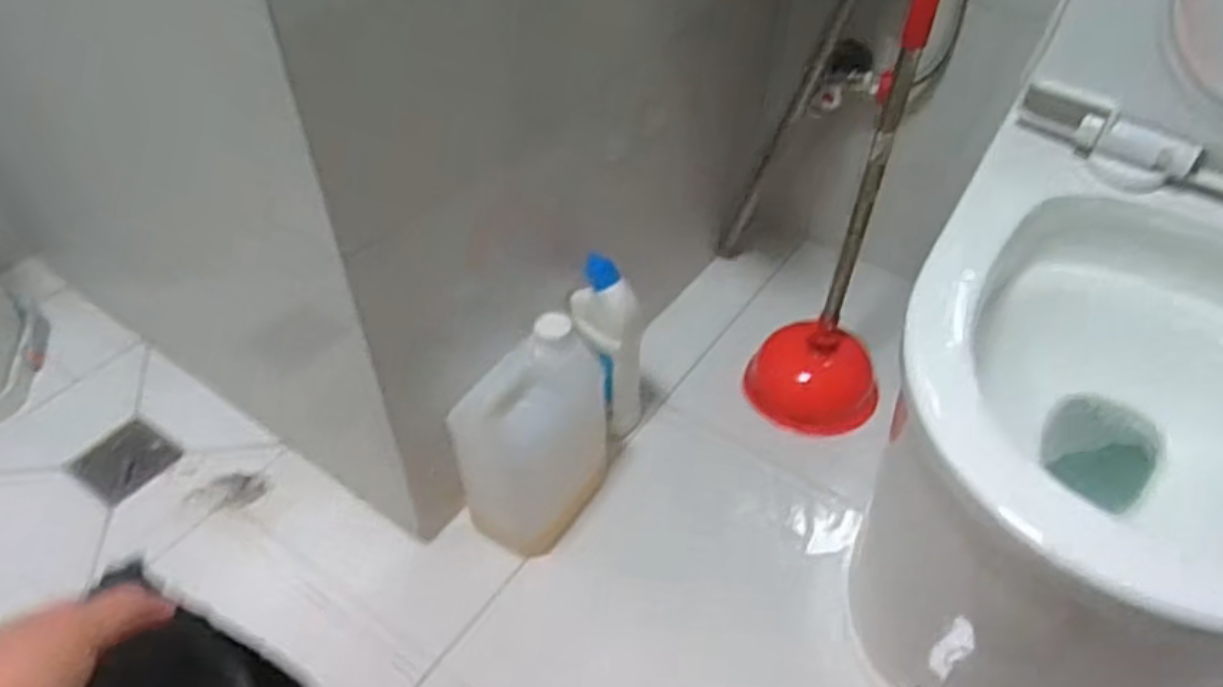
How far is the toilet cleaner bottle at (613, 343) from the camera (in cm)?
94.8
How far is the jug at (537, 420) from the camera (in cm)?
86.9
